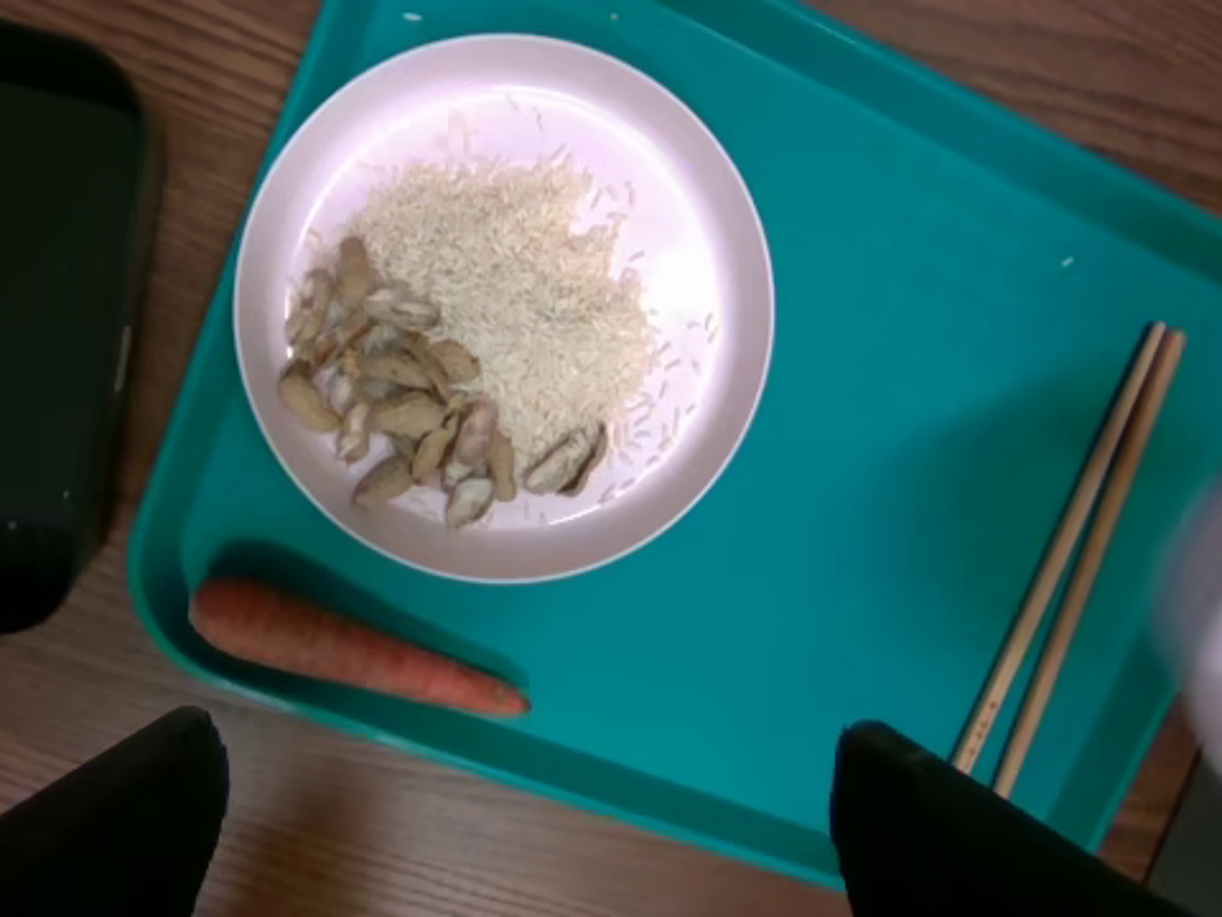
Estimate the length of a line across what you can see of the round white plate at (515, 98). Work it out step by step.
Real size ~ 18.6 cm
Edge pixels: (235, 308), (772, 308)
Size in pixels = 772 - 235 = 537 px
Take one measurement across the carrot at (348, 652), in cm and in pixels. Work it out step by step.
Real size ~ 12.8 cm
Edge pixels: (193, 601), (526, 712)
Size in pixels = sqrt((526 - 193)**2 + (712 - 601)**2) = 351 px
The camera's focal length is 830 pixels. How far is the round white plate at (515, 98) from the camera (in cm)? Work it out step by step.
Distance from the camera = focal length * real size / size in pixels = 830 * 18.6 / 537 = 28.7 cm
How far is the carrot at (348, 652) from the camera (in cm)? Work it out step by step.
Distance from the camera = focal length * real size / size in pixels = 830 * 12.8 / 351 = 30.3 cm
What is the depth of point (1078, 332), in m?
0.330
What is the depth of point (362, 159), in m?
0.283
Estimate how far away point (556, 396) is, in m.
0.299
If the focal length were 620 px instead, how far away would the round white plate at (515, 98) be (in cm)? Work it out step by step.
Distance from the camera = focal length * real size / size in pixels = 620 * 18.6 / 537 = 21.5 cm
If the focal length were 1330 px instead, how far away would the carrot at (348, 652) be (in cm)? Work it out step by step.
Distance from the camera = focal length * real size / size in pixels = 1330 * 12.8 / 351 = 48.5 cm
